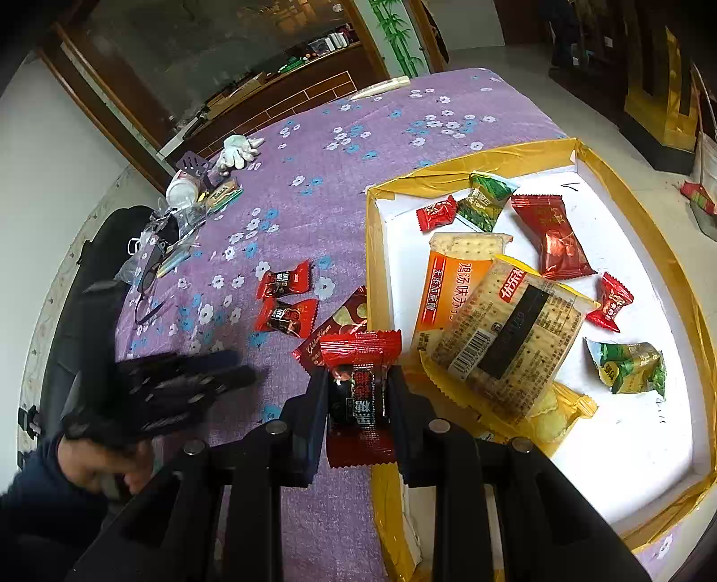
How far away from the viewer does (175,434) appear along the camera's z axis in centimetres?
24.8

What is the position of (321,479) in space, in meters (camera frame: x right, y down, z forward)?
(-0.027, 0.134, 0.175)

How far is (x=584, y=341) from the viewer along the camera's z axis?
0.141 m

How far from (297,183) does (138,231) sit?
4.579 ft

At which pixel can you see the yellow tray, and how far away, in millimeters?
(374,251), 220 millimeters

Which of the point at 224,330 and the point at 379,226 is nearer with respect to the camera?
the point at 379,226

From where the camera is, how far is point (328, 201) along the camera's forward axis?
13.22 inches

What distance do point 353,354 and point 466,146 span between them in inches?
12.22

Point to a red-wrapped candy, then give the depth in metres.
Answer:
[361, 399], 0.115 metres

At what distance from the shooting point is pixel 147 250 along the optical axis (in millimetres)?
546

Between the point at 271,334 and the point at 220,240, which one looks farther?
the point at 220,240

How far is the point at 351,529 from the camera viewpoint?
145mm

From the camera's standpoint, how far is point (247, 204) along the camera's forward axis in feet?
1.398

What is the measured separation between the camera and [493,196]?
0.654 feet

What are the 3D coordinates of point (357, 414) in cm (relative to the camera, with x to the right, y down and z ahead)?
(0.0, 4.9, 11.3)

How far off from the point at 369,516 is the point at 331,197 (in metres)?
0.344

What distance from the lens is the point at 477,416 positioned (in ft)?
0.422

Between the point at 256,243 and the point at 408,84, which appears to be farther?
the point at 408,84

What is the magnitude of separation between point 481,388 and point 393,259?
14.9 centimetres
